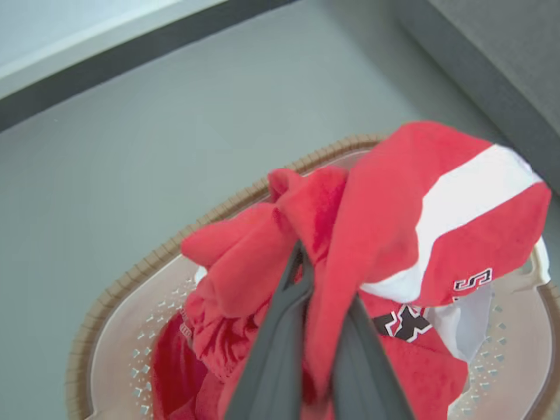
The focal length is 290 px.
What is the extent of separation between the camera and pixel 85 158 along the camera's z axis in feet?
1.26

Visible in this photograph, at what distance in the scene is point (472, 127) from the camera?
395 millimetres

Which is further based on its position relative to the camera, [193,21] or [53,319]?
[193,21]

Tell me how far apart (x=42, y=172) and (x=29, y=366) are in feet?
0.74

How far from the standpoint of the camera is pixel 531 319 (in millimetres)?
180

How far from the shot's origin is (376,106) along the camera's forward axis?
1.373 feet

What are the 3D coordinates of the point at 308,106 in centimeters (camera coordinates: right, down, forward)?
(4.3, -15.0, 41.6)

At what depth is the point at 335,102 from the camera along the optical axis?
1.377 ft

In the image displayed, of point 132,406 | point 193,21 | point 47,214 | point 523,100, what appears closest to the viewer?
point 132,406

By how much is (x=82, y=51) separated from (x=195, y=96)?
5.55 inches

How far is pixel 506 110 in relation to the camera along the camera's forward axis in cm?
30.9

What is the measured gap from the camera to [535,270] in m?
0.17

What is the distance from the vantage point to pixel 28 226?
0.35 m

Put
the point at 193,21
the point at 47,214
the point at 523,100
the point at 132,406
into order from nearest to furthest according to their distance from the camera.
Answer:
the point at 132,406 < the point at 523,100 < the point at 47,214 < the point at 193,21

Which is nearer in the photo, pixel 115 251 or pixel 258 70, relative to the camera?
pixel 115 251

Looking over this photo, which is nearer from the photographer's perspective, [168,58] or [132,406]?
[132,406]

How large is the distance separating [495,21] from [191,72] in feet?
1.26

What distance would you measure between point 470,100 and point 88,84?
0.56m

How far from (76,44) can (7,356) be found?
0.36 m

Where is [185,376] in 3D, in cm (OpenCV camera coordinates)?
(-7.7, 13.6, 23.2)

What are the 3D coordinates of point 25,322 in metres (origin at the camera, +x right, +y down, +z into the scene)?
(-0.273, 0.121, 0.315)

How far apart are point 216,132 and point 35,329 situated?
30.4 cm

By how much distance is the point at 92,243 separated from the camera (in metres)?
0.34
